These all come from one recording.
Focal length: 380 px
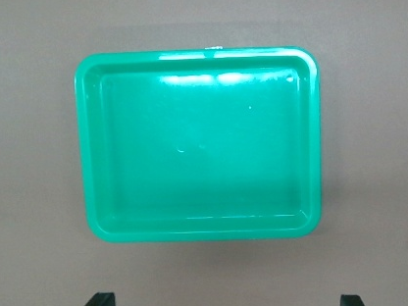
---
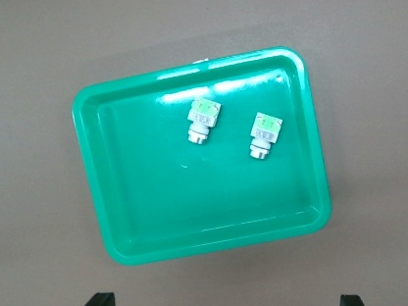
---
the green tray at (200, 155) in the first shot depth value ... 0.555 m
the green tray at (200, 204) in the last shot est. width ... 0.332 m
